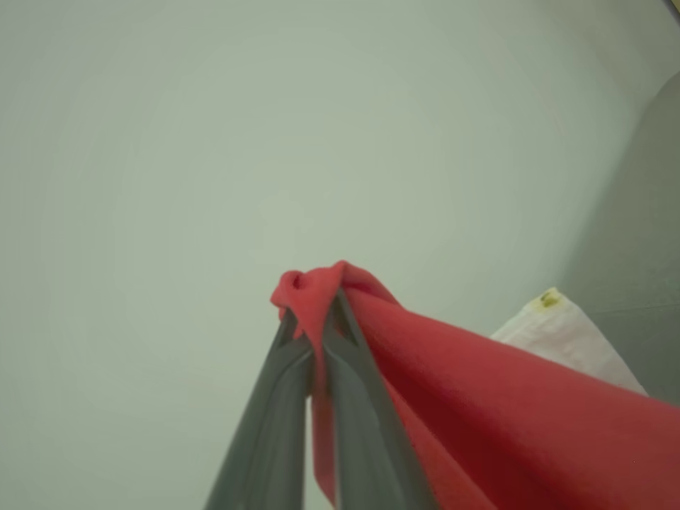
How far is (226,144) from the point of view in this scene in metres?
0.477

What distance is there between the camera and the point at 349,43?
0.599 m

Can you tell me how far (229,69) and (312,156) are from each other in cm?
18.0

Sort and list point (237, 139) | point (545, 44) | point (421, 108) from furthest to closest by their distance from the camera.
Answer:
point (545, 44)
point (421, 108)
point (237, 139)

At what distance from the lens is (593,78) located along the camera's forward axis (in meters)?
0.885

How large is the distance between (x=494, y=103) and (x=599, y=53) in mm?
492

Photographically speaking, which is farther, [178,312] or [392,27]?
[392,27]

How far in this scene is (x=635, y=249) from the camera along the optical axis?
1.799 feet

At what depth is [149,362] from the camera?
15.29 inches

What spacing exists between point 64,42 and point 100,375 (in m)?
0.430

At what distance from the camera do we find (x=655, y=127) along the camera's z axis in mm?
857

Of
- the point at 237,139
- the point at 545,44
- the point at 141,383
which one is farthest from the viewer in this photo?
the point at 545,44

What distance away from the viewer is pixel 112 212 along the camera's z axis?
0.403 metres

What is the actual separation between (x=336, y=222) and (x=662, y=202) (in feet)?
1.794

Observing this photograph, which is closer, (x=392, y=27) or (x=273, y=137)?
(x=273, y=137)

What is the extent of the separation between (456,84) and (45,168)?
69.7 cm

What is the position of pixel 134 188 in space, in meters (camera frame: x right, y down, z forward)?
(-0.259, -0.084, 0.419)

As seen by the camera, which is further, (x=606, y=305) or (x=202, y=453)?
(x=606, y=305)

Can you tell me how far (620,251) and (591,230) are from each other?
21.6 cm

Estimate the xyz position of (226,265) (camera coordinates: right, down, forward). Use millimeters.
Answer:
(-149, 14, 446)

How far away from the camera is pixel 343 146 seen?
554 millimetres

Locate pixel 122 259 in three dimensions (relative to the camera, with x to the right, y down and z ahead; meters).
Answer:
(-0.260, 0.006, 0.398)

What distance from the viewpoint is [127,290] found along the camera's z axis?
394mm
